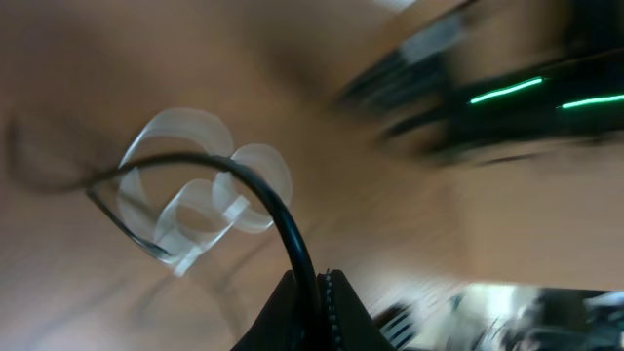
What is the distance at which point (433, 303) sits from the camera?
676mm

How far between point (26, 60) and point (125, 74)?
83mm

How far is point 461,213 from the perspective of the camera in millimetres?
815

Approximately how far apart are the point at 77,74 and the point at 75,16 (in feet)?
0.215

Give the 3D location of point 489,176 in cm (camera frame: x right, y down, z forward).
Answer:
(45.0, 0.3, 80.9)

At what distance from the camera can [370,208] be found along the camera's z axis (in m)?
0.593

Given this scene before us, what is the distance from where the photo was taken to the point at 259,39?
487 mm

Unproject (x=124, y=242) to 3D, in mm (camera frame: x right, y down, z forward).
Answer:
(-202, 71, 334)

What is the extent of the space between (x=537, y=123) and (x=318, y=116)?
35.1 cm

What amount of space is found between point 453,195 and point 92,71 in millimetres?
771

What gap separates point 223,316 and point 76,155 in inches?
9.63

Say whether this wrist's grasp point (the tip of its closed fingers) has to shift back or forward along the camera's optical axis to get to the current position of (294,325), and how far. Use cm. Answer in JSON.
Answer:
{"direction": "back", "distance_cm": 2.4}

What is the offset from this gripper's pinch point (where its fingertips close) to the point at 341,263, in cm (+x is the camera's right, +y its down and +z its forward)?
(4.6, 11.3, 43.2)

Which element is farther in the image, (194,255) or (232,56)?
(232,56)

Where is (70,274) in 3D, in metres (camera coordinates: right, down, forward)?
(-0.235, 0.095, 0.302)

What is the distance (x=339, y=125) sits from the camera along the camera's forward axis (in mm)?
574

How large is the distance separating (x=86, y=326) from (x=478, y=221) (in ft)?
2.809

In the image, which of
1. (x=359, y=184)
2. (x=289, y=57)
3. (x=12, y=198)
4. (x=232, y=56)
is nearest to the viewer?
(x=12, y=198)

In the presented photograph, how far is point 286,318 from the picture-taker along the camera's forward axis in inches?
2.62

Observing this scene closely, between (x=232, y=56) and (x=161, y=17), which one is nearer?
(x=161, y=17)

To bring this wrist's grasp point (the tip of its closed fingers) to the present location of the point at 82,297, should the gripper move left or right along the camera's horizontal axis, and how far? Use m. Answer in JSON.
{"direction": "left", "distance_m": 0.225}

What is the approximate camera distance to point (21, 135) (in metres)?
0.294

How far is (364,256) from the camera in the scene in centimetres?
56.3

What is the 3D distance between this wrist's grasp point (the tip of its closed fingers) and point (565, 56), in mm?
246

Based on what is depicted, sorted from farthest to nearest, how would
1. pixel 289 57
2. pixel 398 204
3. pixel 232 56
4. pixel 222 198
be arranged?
pixel 398 204 → pixel 289 57 → pixel 232 56 → pixel 222 198

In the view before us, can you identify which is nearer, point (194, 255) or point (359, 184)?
point (194, 255)

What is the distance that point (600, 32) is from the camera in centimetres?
20.3
